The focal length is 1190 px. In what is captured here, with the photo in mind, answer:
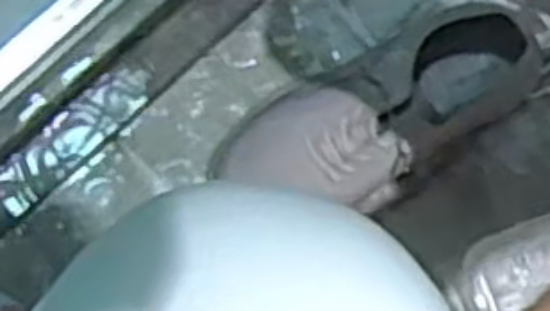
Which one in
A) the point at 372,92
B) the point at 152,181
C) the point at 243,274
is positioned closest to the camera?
the point at 243,274

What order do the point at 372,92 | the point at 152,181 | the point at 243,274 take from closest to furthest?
the point at 243,274 < the point at 372,92 < the point at 152,181

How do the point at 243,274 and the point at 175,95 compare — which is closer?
the point at 243,274

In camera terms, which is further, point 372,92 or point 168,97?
point 168,97

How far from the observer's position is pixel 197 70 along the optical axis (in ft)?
2.907

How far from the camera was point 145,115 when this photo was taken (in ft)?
2.910

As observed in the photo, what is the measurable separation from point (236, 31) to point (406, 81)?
0.504 ft

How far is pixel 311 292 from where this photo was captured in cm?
34.9

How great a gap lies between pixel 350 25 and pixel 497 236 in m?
0.187

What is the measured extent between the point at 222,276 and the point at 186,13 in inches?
22.60

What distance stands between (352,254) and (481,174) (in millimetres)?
530

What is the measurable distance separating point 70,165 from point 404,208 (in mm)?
250

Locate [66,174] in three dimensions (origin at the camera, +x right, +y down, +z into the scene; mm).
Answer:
(-156, 14, 887)

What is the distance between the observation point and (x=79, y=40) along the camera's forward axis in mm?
852

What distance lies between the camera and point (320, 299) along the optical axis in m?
0.349

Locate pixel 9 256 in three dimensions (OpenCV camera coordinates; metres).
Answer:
(-0.188, 0.072, 0.837)

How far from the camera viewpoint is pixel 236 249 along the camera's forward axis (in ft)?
1.153

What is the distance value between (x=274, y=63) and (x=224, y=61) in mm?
37

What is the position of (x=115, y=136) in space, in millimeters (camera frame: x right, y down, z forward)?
(-119, -14, 883)

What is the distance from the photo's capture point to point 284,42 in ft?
2.908

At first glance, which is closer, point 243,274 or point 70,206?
point 243,274

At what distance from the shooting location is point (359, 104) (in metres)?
0.819

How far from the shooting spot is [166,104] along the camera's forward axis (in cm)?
88.8
